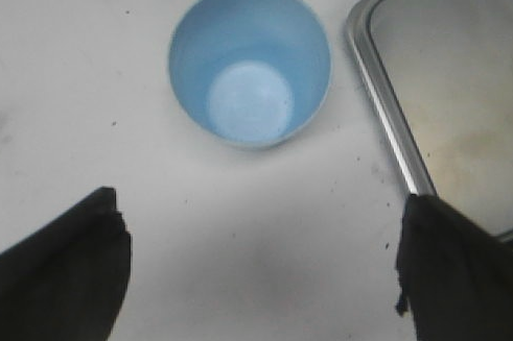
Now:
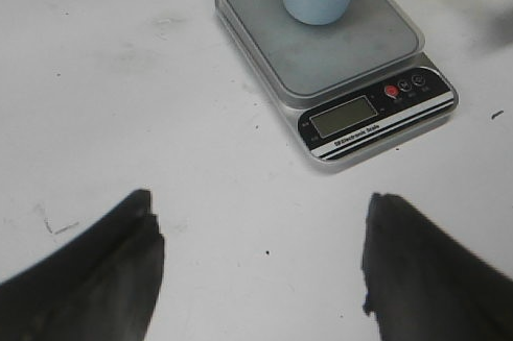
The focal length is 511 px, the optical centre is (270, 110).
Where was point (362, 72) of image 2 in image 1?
out of view
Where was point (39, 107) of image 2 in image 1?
[86, 178]
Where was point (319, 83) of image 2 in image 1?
[502, 219]
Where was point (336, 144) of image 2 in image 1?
hidden
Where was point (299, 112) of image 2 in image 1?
hidden
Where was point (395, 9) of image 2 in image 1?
out of view
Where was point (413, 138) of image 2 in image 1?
out of view
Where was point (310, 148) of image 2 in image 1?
hidden
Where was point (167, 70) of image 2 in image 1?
[266, 129]
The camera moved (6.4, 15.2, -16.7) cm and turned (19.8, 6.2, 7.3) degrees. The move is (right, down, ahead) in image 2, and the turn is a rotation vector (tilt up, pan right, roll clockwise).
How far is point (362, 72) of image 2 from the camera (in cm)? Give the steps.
Match in image 1: out of view, so can't triangulate
Estimated depth ≈ 42.2 cm
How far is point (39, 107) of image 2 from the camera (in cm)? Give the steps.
Match in image 1: (86, 178)
Lens distortion: small
Without the rotation = (86, 178) rotated by (-19.8, -6.2, -7.3) degrees = (16, 416)
Shift in y = 416 − 107 = 309 px
Pixels from centre = 416 − 110 = 306 px
Depth = (focal length × move down − pixels from centre × move ahead) / shift = (511 × 15.2 − 306 × (-16.7)) / 309 = (7767.2 − (-5110.2)) / 309 = 12877.4 / 309 = 41.7 cm
